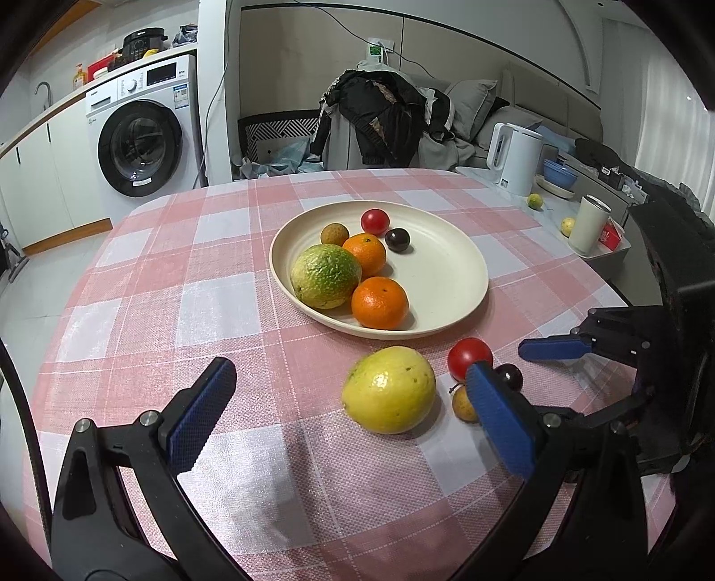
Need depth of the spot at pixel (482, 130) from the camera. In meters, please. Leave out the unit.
1.257
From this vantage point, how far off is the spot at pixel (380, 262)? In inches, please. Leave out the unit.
9.1
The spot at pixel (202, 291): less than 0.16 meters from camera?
No.
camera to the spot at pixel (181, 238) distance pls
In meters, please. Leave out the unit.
0.289
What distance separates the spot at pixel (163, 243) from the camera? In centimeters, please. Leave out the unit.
27.9
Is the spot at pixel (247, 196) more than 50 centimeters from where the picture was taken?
No.
